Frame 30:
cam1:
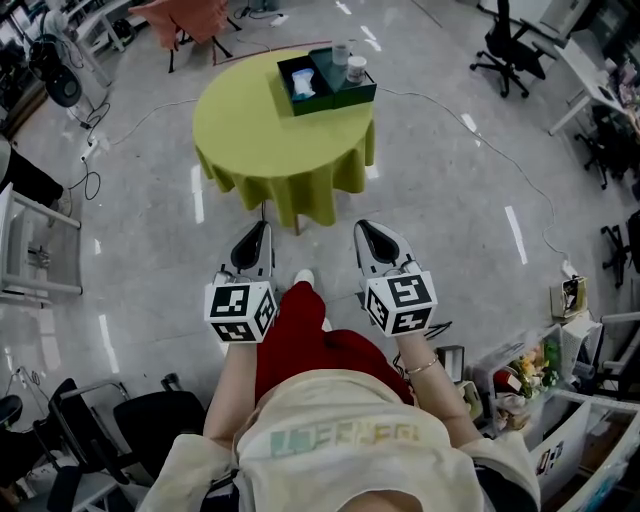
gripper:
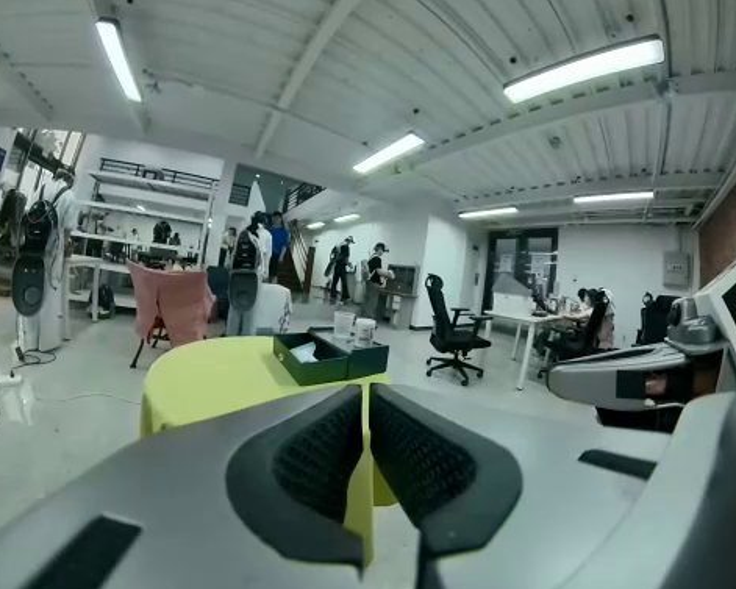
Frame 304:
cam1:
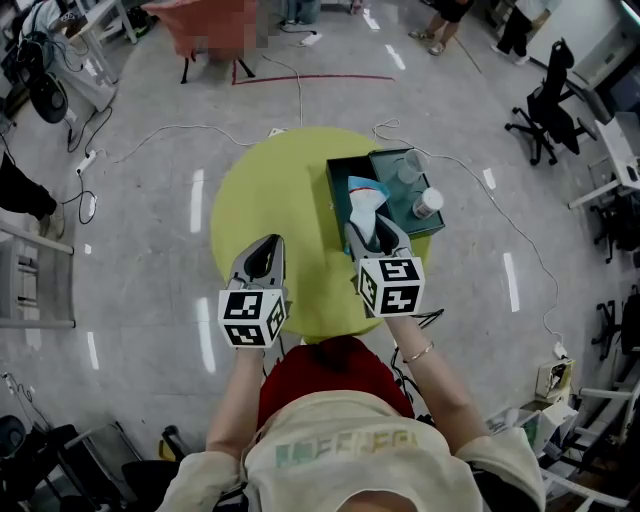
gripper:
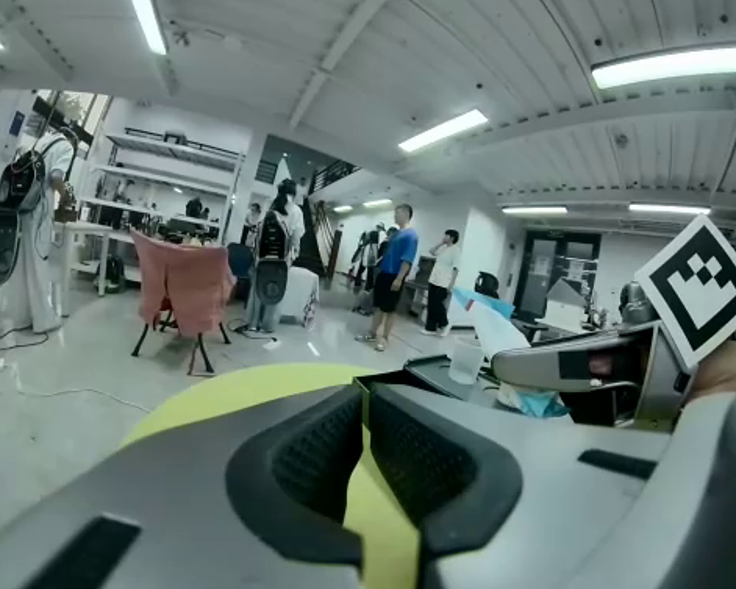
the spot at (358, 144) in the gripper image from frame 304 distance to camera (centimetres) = 375
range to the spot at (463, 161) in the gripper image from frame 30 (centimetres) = 332
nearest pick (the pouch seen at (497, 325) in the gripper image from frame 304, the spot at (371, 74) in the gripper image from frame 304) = pouch seen at (497, 325) in the gripper image from frame 304
